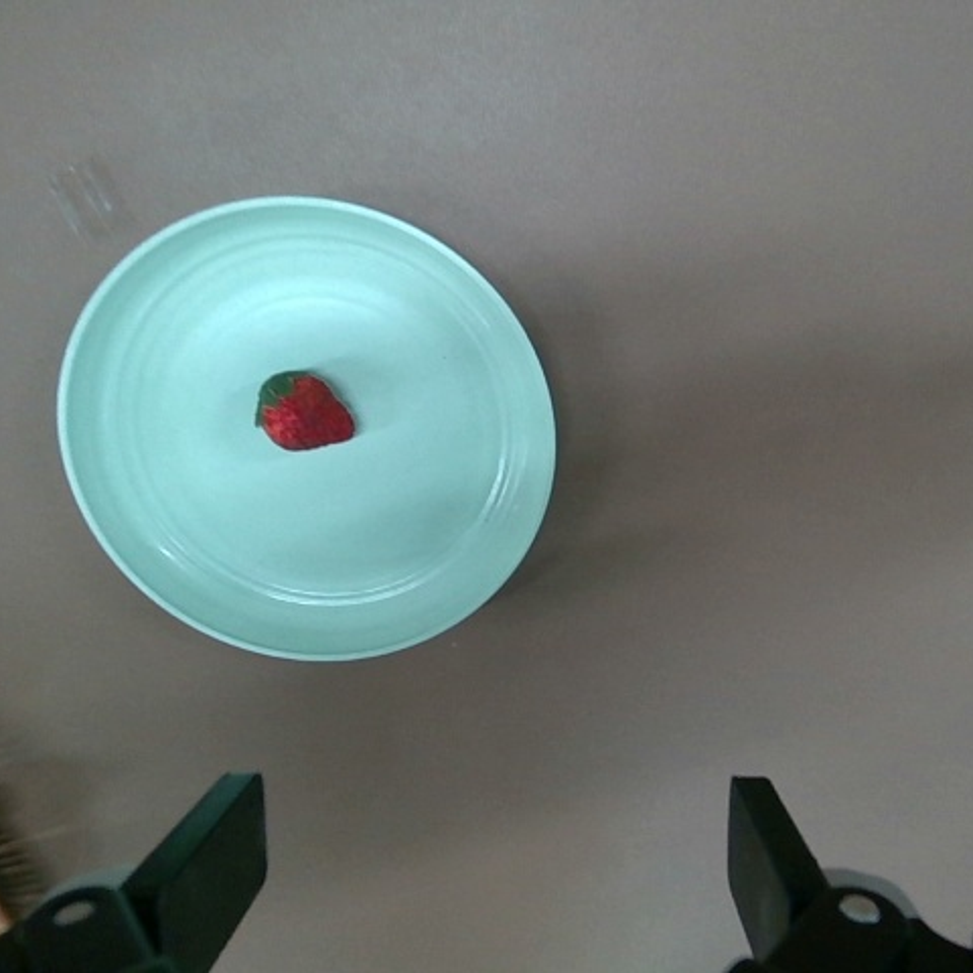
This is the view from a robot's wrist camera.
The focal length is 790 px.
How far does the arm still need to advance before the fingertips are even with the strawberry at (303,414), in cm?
15.5 cm
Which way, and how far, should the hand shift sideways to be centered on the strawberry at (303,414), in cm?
left 8.8 cm
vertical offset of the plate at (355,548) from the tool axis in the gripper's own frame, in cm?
up 2.1 cm
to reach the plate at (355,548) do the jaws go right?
no
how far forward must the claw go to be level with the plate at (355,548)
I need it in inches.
7.8 in
